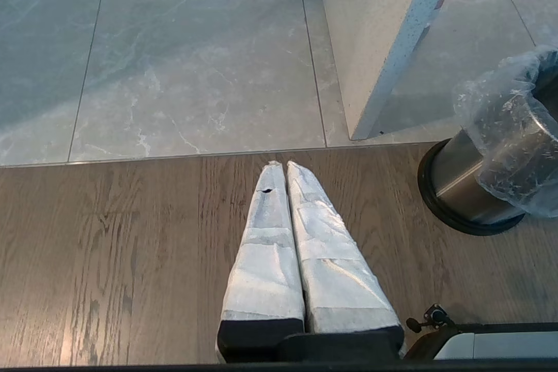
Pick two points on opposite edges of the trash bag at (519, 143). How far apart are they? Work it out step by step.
Actual size: about 23.4 cm
Edge pixels: (519, 55), (519, 207)
Size in pixels = 207 - 55 = 152 px
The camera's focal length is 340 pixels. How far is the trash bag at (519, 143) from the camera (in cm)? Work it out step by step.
Distance from the camera = focal length * actual size / size in pixels = 340 * 23.4 / 152 = 52.3 cm
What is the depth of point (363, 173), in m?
0.77
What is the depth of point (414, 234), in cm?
71.2
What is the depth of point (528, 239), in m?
0.70
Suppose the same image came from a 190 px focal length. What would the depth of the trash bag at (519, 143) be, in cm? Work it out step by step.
Distance from the camera = focal length * actual size / size in pixels = 190 * 23.4 / 152 = 29.2 cm
